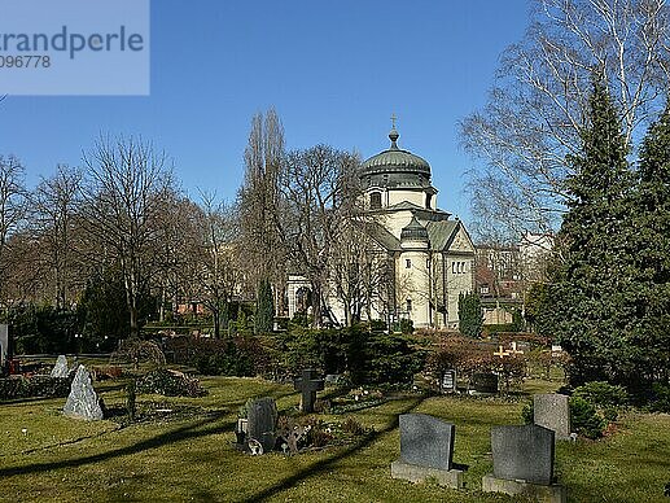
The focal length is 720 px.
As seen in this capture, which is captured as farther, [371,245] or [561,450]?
[371,245]

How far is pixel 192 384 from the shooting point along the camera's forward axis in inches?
711

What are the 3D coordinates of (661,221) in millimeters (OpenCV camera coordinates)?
(7671, -715, 16770)

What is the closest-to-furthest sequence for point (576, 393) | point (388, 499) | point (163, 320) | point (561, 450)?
point (388, 499), point (561, 450), point (576, 393), point (163, 320)

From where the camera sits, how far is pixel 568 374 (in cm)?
1882

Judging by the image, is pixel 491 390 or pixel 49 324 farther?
pixel 49 324

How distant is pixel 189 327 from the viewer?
2073 inches

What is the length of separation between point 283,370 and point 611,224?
10534 millimetres

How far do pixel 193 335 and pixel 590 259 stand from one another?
2342cm

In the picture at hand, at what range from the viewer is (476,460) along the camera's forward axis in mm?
10562

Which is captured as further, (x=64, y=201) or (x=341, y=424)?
(x=64, y=201)

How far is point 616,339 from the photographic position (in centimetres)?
1625

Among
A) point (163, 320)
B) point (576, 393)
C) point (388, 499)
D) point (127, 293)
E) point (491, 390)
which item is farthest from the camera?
point (163, 320)

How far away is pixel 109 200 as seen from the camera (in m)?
33.5

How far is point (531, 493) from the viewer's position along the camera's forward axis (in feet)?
27.2

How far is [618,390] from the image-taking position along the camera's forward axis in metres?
15.6

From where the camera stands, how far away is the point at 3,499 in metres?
8.63

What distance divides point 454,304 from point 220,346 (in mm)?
36760

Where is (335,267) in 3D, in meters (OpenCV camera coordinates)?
(0.00, 0.96, 42.63)

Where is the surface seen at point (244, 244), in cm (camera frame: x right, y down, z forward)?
(-533, -42, 4222)

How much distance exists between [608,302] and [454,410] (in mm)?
4411

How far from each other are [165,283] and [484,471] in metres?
36.2

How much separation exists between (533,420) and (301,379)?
4.94 m
